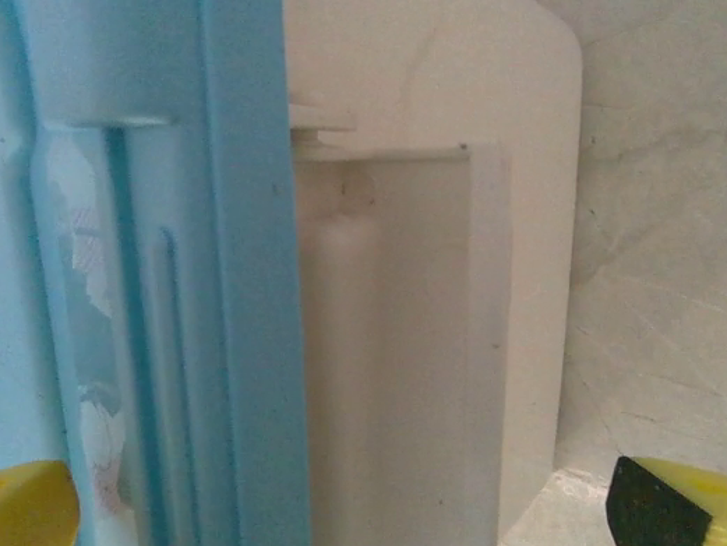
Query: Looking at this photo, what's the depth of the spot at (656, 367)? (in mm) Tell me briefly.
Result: The spot at (656, 367) appears at a camera distance of 196 millimeters.
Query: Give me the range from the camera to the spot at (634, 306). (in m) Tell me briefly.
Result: Measured from the camera, the spot at (634, 306) is 0.197 meters away.
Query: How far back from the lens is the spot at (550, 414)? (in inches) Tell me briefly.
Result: Relative to the camera, the spot at (550, 414) sits at a depth of 8.6 inches.
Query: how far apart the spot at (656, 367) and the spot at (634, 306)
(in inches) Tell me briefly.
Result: Between the spot at (656, 367) and the spot at (634, 306), the distance is 0.9 inches.
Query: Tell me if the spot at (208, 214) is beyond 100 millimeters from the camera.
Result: nope
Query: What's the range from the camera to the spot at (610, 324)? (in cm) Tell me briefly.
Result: The spot at (610, 324) has a depth from the camera of 20.4 centimeters.
